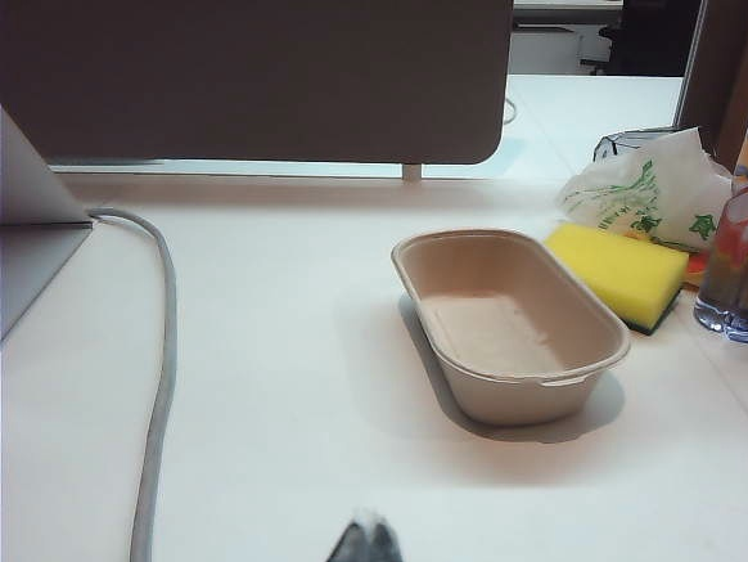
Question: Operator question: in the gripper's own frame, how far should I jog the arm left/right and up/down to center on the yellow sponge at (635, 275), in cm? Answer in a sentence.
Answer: Move the gripper 15.7 centimetres to the right and 11.8 centimetres down.

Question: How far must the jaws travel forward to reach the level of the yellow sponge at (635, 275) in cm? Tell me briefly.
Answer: Looks like 30.9 centimetres.

